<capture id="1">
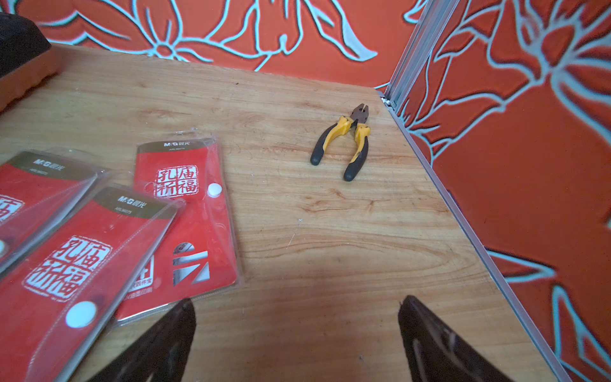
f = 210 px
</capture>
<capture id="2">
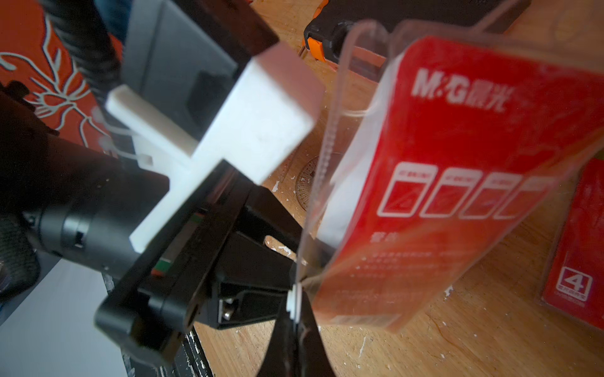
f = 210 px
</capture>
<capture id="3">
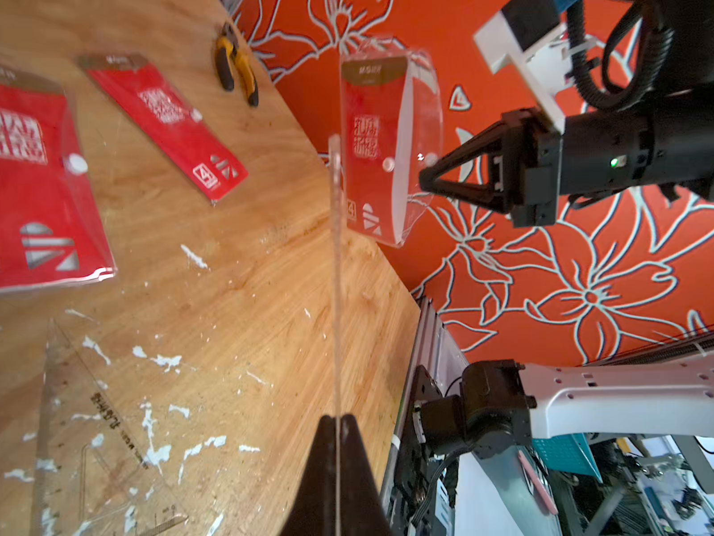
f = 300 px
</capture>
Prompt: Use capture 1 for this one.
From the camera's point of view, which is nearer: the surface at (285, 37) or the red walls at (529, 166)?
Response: Looks like the red walls at (529, 166).

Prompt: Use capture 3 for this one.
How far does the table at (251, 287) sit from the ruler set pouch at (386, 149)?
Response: Approximately 18.3cm.

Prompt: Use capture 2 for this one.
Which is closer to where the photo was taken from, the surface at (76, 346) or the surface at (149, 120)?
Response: That would be the surface at (149, 120).

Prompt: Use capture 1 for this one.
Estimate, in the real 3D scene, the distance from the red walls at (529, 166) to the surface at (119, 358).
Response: Around 36.5cm, point to point.

